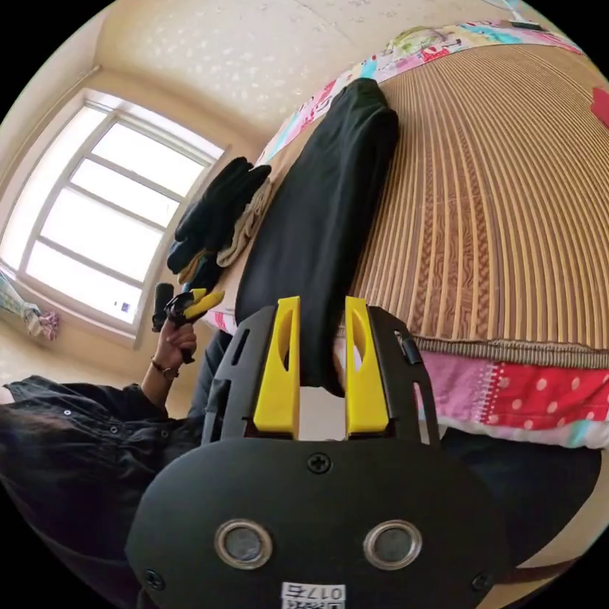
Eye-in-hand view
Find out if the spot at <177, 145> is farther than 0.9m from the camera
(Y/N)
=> Y.
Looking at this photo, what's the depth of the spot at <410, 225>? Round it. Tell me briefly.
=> 0.2m or so.
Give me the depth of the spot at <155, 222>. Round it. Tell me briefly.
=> 1.4m.
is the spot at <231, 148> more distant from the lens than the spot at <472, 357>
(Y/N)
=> Y.
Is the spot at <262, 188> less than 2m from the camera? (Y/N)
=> Y.
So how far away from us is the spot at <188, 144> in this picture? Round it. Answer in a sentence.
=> It's about 1.5m away.
